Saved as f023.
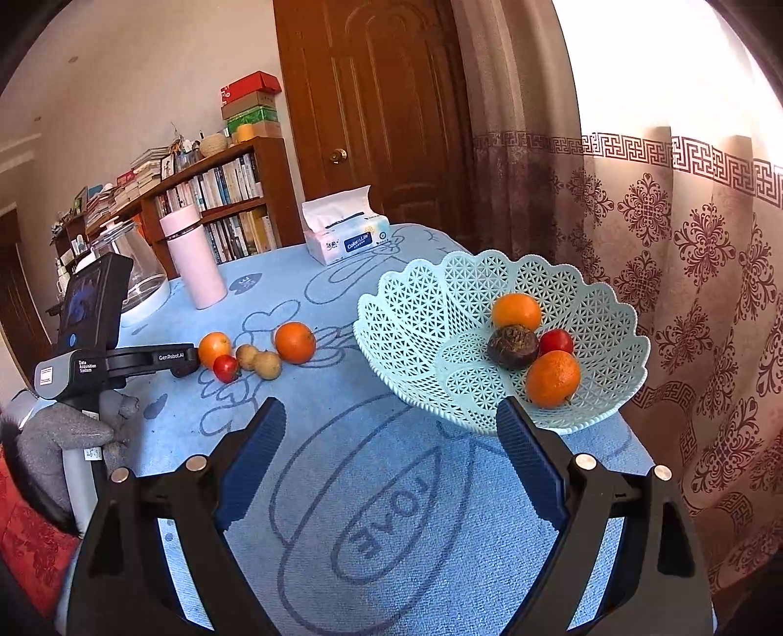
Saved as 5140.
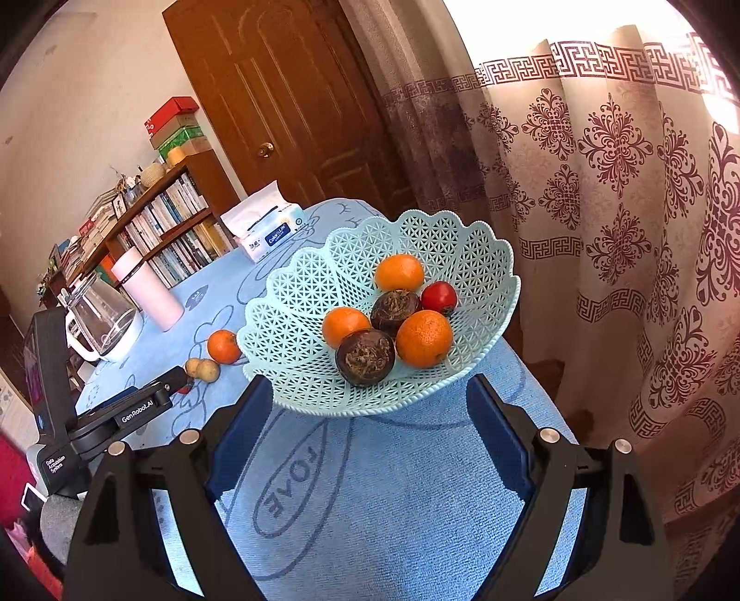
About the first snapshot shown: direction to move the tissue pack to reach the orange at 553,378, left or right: right
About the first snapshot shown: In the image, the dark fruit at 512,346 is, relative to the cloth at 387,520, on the right.
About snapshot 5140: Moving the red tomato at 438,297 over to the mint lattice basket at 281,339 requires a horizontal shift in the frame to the left.
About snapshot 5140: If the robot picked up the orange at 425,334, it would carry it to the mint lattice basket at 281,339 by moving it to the left in the frame.
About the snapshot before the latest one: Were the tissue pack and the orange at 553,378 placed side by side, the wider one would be the tissue pack.
